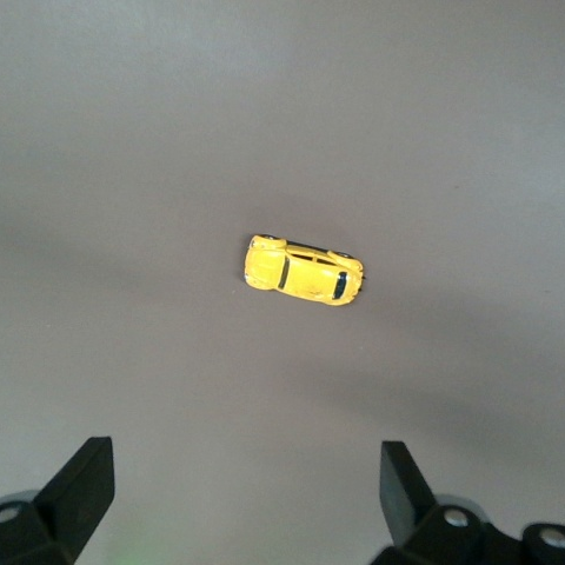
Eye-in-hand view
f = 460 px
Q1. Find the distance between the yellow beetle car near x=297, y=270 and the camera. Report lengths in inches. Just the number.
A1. 15.4

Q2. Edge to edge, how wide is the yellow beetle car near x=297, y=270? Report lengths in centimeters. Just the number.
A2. 4.7

